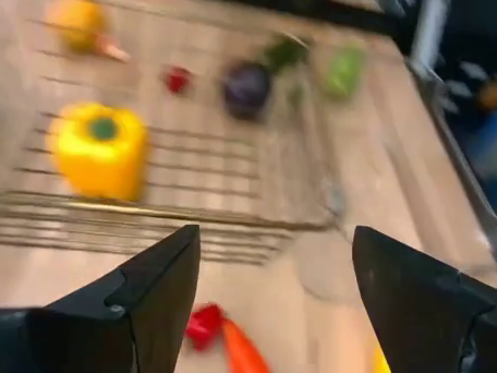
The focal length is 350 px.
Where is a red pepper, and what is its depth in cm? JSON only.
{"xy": [205, 323], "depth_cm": 25.8}
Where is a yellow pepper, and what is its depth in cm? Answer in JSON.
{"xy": [96, 139], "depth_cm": 27.8}
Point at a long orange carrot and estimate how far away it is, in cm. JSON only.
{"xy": [241, 357], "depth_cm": 25.6}
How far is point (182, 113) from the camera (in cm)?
42.4
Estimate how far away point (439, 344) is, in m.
0.066
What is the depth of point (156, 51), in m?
0.488
